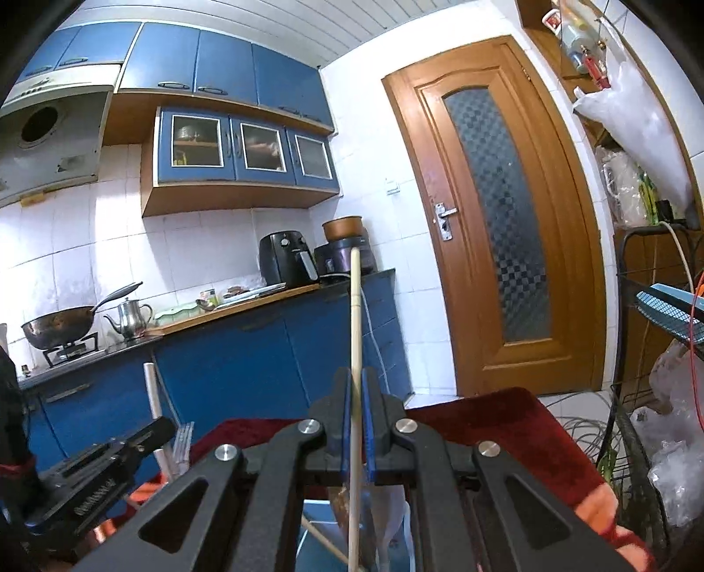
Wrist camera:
Determine the distance from the spot at pixel (555,235) to the wooden chopstick at (355,307).
=> 48.4 inches.
Please report the distance between the lens and the spot at pixel (206,206).
=> 43.7 inches.
Quick one: depth of the spot at pixel (319,307)?
=> 41.2 inches.
How far away does the wooden chopstick at (355,307) sit from the point where this was shot?
=> 5.8 inches.
Compared with the spot at pixel (501,357), is the spot at pixel (389,342) closer to the camera? Answer yes or no.
=> No.
